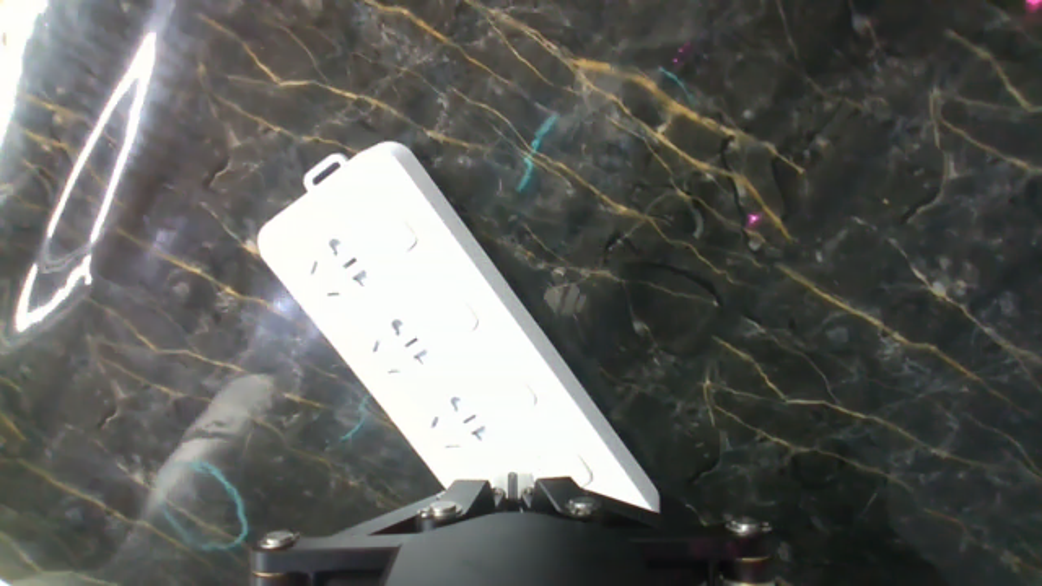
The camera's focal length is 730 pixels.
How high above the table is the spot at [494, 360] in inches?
about 1.1 inches

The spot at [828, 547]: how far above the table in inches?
about 0.0 inches

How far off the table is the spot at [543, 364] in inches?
about 1.0 inches

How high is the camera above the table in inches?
about 12.2 inches

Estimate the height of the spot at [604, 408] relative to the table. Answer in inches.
about 0.0 inches

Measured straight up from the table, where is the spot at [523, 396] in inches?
about 1.1 inches

